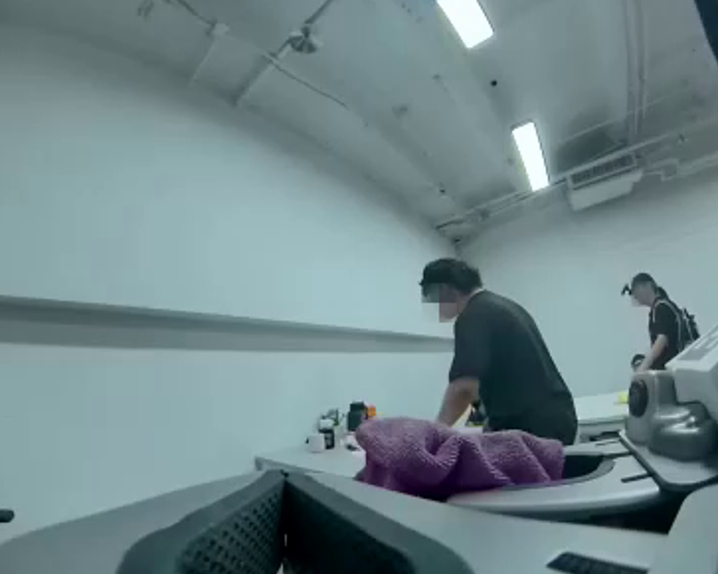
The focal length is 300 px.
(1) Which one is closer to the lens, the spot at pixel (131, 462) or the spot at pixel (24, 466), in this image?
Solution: the spot at pixel (24, 466)
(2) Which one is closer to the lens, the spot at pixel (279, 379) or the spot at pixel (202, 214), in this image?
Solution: the spot at pixel (202, 214)
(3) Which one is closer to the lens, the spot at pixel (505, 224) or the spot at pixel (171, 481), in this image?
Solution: the spot at pixel (171, 481)
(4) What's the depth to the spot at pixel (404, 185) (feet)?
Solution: 10.9 feet
